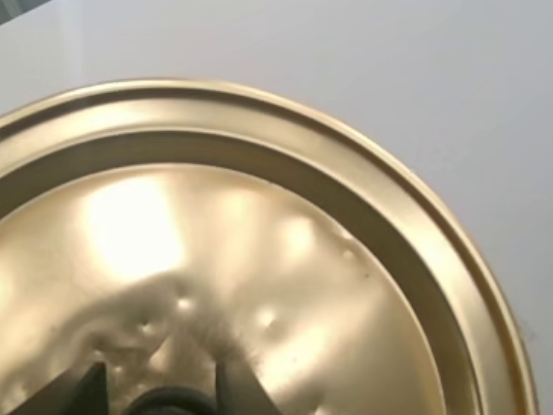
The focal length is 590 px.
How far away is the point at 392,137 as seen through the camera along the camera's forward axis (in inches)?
10.89

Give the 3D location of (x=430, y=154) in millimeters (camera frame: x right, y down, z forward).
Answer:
(69, -24, 277)

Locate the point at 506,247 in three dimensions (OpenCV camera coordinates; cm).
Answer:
(10.1, 1.8, 26.8)

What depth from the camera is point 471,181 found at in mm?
275

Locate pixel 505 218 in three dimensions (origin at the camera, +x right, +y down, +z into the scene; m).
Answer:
(0.101, 0.005, 0.272)

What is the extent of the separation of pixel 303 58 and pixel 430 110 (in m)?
0.064

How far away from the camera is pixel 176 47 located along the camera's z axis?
27.6 centimetres

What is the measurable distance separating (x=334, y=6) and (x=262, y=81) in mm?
54

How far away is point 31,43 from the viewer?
26.7 centimetres

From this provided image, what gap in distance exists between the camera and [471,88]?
288 millimetres

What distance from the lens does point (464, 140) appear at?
28.0cm

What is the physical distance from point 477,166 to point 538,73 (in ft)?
0.191

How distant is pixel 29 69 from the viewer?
26.3 cm

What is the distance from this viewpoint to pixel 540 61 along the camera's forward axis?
29.6 cm

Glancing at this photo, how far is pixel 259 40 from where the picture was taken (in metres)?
0.282
